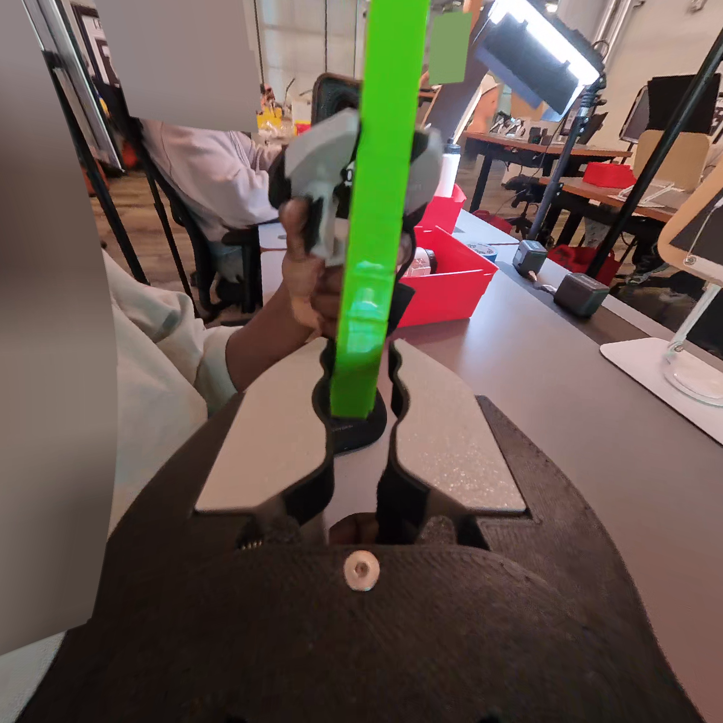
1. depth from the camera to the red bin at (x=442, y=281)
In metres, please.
0.474 m
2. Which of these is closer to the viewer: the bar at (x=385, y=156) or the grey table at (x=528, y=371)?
The bar
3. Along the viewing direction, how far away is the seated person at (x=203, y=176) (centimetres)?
79.0 cm
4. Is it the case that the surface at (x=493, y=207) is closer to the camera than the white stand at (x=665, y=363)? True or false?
False
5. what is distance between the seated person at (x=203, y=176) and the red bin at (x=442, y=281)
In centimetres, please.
71.9 cm
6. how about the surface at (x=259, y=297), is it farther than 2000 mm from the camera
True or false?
False
